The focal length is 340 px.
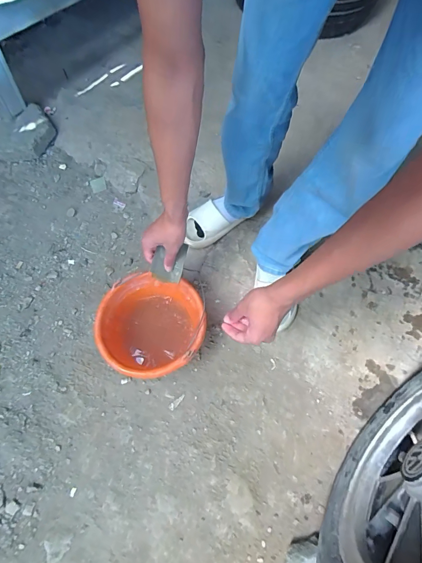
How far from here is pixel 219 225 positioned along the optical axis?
97.0 centimetres

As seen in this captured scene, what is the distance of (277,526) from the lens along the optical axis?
2.526 feet

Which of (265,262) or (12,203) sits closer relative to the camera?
(265,262)

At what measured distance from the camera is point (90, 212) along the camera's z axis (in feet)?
3.446

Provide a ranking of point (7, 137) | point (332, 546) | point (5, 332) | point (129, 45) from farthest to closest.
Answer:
point (129, 45) → point (7, 137) → point (5, 332) → point (332, 546)

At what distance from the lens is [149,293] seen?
2.787 feet

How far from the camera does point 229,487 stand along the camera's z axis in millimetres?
789

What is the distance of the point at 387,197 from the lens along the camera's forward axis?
0.332 m

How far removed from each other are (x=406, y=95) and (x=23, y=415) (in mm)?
961

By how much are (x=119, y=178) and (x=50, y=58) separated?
0.577 meters

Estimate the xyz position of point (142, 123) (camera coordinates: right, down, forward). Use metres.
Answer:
(-0.237, -0.543, 1.147)

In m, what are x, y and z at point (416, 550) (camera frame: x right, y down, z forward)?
(0.292, 0.381, 0.519)

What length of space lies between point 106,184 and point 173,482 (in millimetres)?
848

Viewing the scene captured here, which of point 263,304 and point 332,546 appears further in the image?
point 332,546

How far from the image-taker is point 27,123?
1057mm

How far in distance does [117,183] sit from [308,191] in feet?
2.141

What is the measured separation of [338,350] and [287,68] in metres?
0.671

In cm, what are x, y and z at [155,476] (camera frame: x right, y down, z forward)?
(-12.5, 43.5, 78.7)

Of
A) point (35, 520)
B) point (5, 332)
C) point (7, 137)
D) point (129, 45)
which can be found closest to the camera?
point (35, 520)

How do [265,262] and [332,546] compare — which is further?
[265,262]

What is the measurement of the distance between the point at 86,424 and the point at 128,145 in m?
0.833

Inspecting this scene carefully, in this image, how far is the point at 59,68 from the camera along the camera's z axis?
1193 millimetres

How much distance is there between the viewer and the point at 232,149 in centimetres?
67.9
